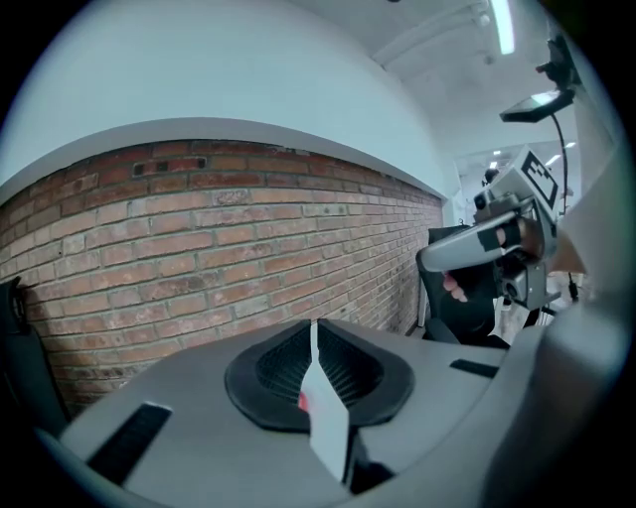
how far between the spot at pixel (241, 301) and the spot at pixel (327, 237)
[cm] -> That's roughly 38.8 cm.
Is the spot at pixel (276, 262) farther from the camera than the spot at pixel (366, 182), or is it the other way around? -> Farther: the spot at pixel (366, 182)
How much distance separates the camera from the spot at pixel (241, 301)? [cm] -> Depth: 41.4 cm.
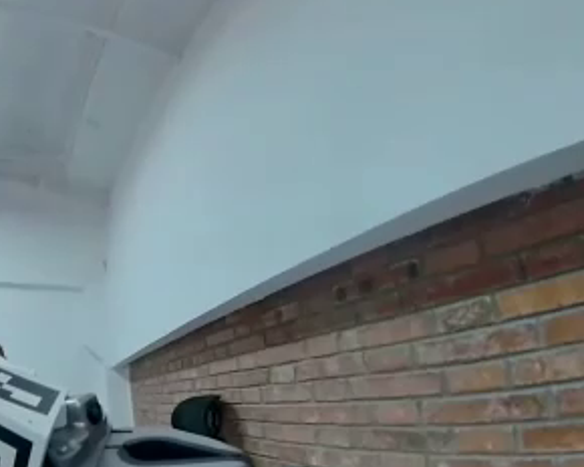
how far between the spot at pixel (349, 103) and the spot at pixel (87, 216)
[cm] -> That's roughly 266.6 cm.
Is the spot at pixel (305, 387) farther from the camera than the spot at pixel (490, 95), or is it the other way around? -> Farther: the spot at pixel (305, 387)
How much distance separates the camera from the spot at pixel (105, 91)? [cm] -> Depth: 184.2 cm.
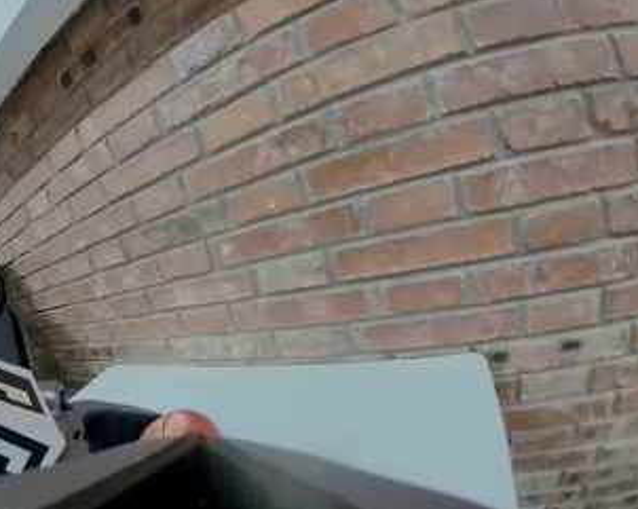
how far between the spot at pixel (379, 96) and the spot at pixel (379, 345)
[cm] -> That's roughly 33.0 cm.
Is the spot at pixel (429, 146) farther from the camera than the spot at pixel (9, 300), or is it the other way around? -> Farther: the spot at pixel (9, 300)
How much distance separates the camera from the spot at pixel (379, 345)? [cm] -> Depth: 47.2 cm.
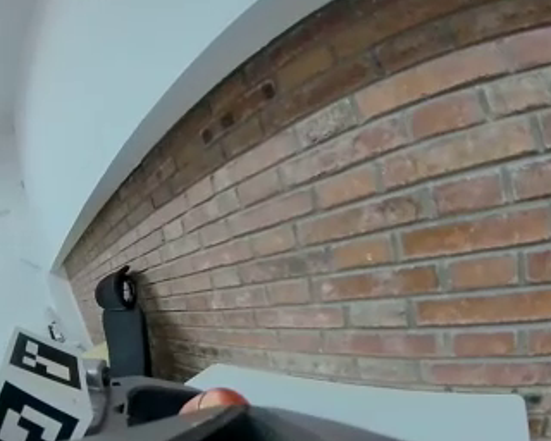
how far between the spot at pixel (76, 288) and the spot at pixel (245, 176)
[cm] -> That's roughly 194.2 cm.
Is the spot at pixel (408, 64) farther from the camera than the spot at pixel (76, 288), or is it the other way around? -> Farther: the spot at pixel (76, 288)
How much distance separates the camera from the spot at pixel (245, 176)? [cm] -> Depth: 56.2 cm.
